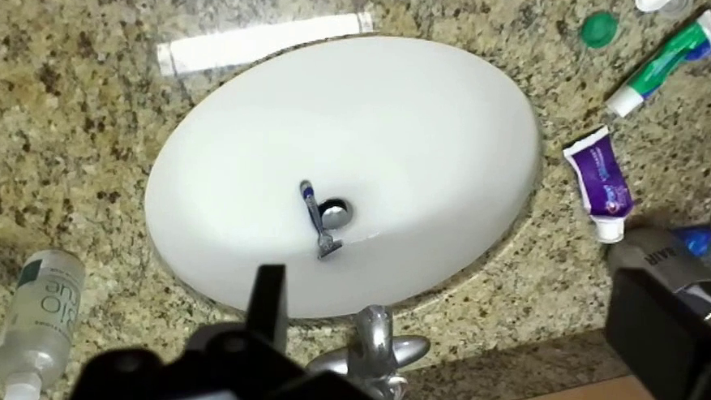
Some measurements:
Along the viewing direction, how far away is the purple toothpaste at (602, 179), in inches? It's about 25.1 inches away.
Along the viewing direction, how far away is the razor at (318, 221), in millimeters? The camera is 651 millimeters from the razor at (318, 221).
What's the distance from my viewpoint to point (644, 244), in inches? It's about 27.2 inches away.
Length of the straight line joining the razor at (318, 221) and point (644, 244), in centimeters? I get 37.6 centimeters.
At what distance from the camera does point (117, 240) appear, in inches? Its depth is about 23.0 inches.
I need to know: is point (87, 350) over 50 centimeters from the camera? Yes.
